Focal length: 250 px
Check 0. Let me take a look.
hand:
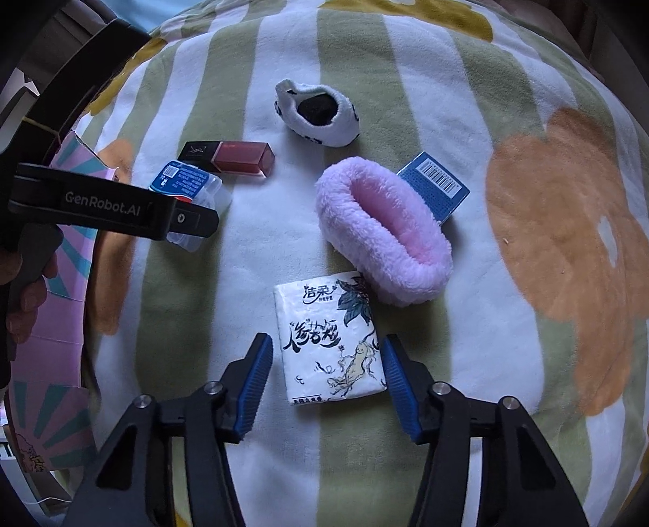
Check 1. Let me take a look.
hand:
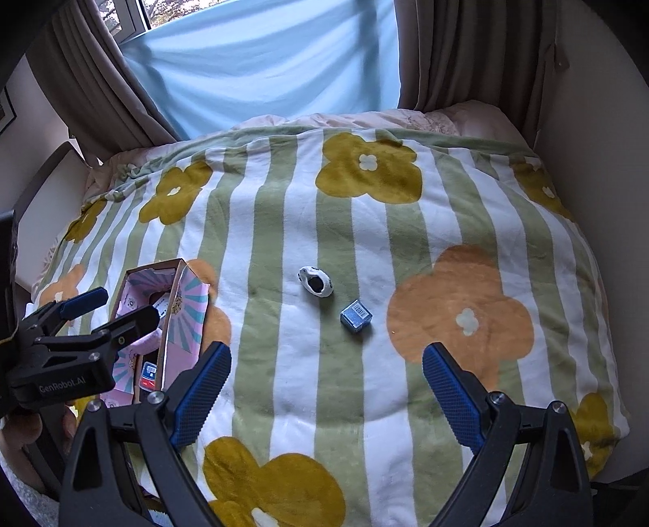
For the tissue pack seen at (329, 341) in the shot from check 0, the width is 4.2cm.
